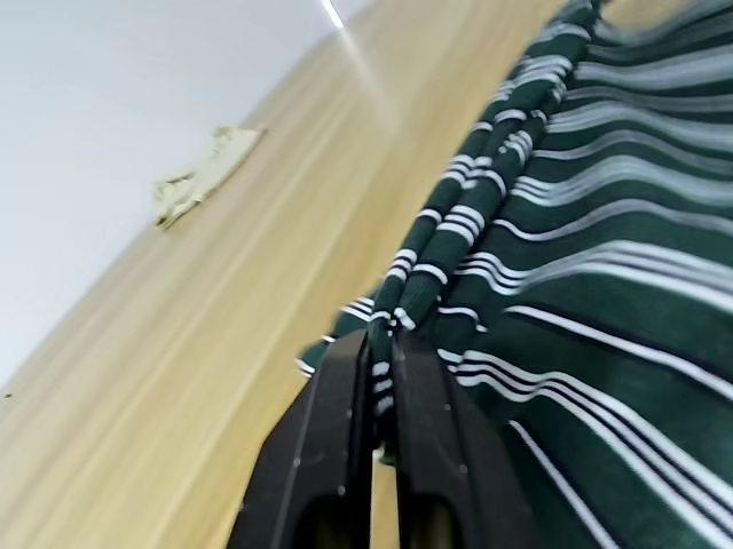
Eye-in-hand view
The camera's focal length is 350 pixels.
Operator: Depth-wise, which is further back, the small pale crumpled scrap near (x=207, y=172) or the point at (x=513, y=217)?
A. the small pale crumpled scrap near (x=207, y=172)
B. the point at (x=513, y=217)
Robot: A
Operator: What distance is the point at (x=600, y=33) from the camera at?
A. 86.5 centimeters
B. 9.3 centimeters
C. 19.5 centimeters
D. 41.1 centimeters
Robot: C
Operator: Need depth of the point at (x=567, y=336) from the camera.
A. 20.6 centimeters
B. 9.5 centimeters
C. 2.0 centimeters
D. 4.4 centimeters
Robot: B
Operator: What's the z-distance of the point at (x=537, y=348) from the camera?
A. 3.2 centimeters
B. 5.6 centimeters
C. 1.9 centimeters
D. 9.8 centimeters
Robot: D
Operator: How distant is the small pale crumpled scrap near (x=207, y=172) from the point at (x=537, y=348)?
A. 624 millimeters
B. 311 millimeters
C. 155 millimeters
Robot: A
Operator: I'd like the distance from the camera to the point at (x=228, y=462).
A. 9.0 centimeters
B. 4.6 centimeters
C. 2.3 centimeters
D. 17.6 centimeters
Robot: D
